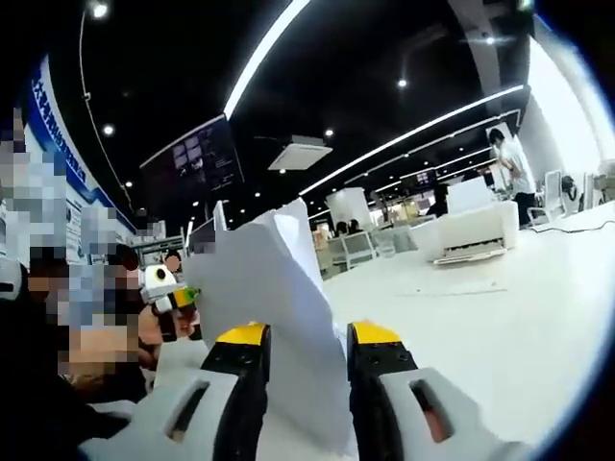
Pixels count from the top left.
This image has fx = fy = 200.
- How far is pixel (164,226) located from pixel (411,315)?
1) 972 centimetres
2) 269 centimetres
3) 511 centimetres
- 3)
- If I drew a straight line from pixel (159,232) to pixel (228,157), how long would it be?
1) 949 centimetres
2) 2071 centimetres
3) 435 centimetres
- 3)
- How much distance separates the camera from pixel (411,315)?
1) 33 centimetres
2) 13 centimetres
3) 54 centimetres
4) 21 centimetres
- 1)
- Which is further off, pixel (228,157) or pixel (141,289)?
1) pixel (141,289)
2) pixel (228,157)
- 2)
- camera distance: pixel (185,200) less than pixel (418,190)?
1) No
2) Yes
- 2)
